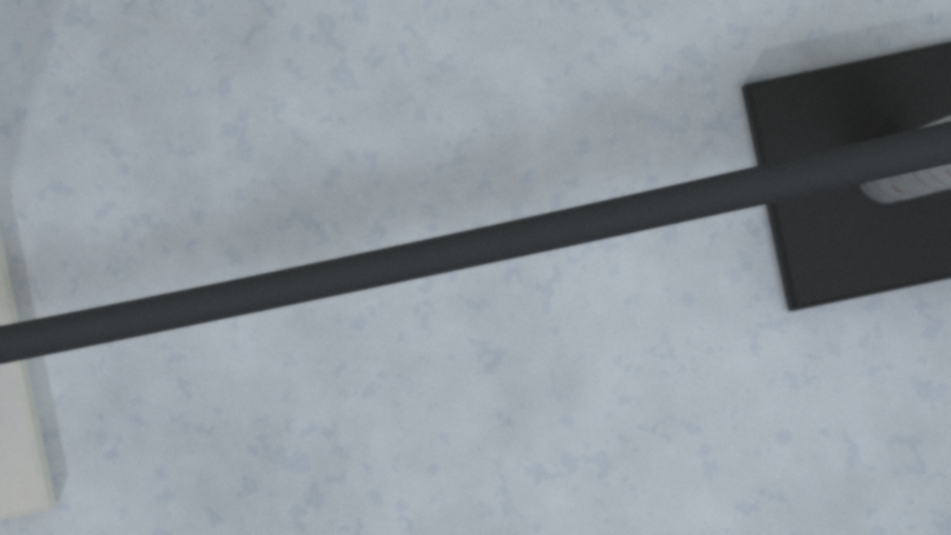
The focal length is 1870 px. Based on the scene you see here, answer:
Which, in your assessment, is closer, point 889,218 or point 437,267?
point 437,267

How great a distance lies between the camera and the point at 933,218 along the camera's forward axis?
715 mm

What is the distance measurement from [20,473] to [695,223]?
0.909 feet

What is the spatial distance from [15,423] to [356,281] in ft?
0.677

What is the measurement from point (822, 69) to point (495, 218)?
13.8cm

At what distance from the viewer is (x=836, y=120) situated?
715 mm

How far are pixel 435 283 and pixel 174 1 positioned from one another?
150mm

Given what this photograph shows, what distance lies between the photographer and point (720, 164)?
0.730m

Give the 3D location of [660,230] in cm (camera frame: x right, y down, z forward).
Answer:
(7.2, -1.4, 73.0)

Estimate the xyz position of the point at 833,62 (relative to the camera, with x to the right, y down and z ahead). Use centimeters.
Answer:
(14.0, -8.0, 73.1)

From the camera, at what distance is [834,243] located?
2.344 feet

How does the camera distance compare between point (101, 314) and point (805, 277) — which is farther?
point (805, 277)

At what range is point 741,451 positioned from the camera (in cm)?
72.8

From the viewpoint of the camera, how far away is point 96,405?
72.9 cm

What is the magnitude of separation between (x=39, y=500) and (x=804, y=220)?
0.311 m

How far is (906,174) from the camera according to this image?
639 millimetres

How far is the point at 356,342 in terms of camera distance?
729 millimetres

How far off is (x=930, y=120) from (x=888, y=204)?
1.43 inches

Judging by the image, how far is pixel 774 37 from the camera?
731mm

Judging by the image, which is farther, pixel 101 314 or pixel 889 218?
pixel 889 218

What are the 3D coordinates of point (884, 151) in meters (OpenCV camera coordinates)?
(0.113, -0.032, 0.516)
